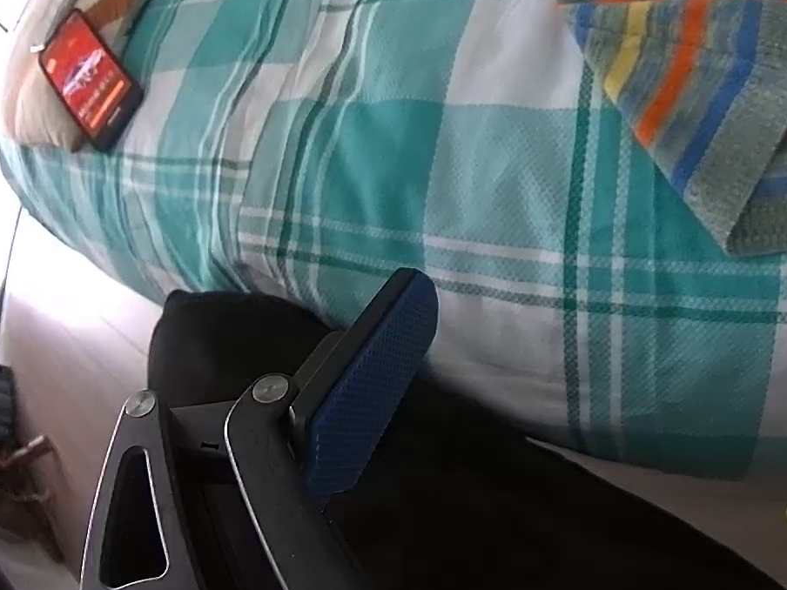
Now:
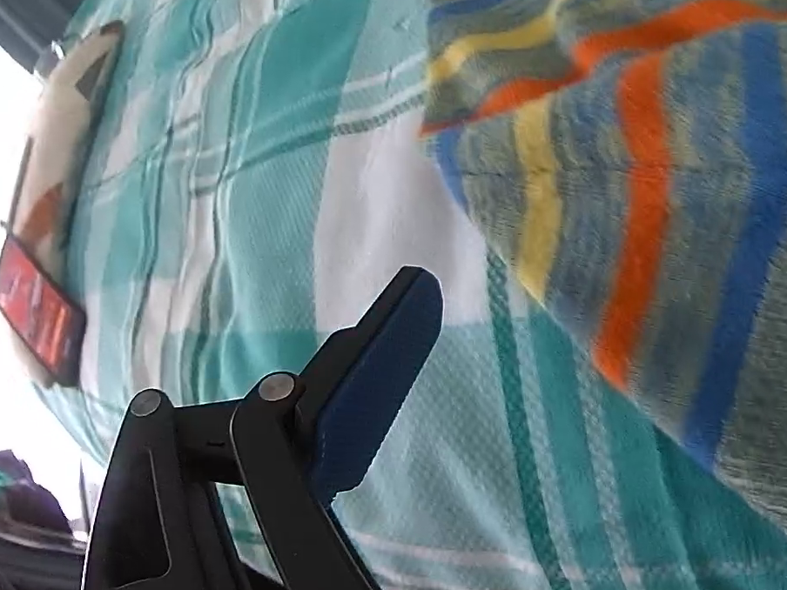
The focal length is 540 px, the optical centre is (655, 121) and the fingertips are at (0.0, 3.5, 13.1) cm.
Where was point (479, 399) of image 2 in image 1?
[557, 149]
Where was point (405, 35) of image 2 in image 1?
out of view
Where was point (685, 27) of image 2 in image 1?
out of view
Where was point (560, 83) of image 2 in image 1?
out of view
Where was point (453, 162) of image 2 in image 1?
[587, 19]
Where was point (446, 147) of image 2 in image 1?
[585, 11]
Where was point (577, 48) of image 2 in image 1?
out of view
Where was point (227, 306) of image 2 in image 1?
[350, 86]
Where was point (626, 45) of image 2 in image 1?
out of view
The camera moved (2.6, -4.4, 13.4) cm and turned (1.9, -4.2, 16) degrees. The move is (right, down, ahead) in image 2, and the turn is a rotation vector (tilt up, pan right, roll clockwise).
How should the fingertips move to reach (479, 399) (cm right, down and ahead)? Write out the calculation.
Same point in image 1: (557, 149)
Lens distortion: too large to triangulate
Estimated depth ≈ 12.7 cm
Right of the camera ≈ -4.8 cm
Down from the camera ≈ 7.6 cm
From the fingertips = (right, down, depth) - fingertips = (-4.8, 7.6, 12.7) - (0.0, 3.5, 13.1) = (-4.8, 4.1, -0.4) cm
Would closing now pinch that exact spot? no
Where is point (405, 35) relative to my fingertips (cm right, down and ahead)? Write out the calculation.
Same point in image 1: out of view, so can't triangulate
Estimated depth ≈ 19.8 cm
Right of the camera ≈ -10.1 cm
Down from the camera ≈ -3.5 cm
From the fingertips = (right, down, depth) - fingertips = (-10.1, -3.5, 19.8) - (0.0, 3.5, 13.1) = (-10.1, -7.0, 6.7) cm
Would closing now pinch that exact spot? no
